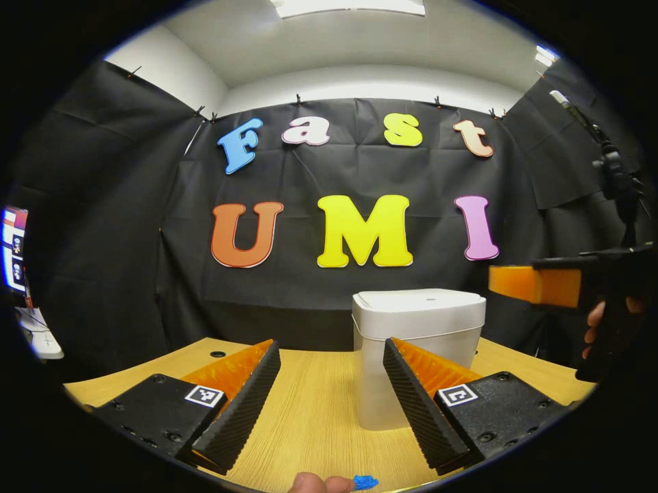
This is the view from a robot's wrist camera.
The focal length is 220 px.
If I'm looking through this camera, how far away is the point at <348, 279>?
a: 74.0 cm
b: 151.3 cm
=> a
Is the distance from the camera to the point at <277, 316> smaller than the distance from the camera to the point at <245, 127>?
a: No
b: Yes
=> b
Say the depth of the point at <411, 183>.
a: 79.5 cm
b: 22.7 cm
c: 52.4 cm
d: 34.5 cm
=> a
